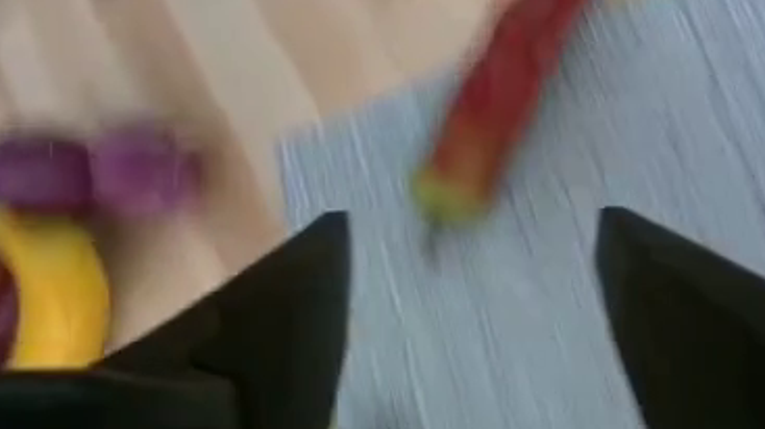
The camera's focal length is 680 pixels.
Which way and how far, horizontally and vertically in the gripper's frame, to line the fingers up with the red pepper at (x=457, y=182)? 1 cm right; 5 cm down
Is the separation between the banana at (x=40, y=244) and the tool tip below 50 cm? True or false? true
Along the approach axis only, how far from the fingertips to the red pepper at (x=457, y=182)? about 13 cm
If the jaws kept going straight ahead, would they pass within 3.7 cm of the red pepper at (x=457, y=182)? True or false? false
